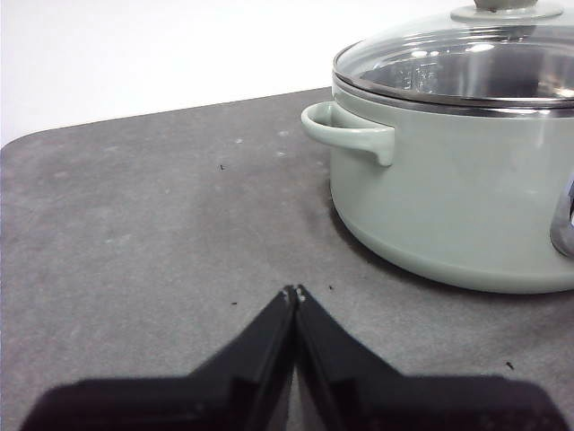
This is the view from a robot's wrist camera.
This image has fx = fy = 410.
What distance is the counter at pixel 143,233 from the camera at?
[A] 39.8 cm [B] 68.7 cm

A

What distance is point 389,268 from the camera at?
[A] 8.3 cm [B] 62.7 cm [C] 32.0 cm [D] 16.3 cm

C

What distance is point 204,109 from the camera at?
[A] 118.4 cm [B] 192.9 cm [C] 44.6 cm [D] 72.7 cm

D

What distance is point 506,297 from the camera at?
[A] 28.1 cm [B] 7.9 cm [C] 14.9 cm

A

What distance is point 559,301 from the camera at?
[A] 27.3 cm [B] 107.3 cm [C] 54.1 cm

A

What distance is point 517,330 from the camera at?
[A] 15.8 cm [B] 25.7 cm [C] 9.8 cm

B

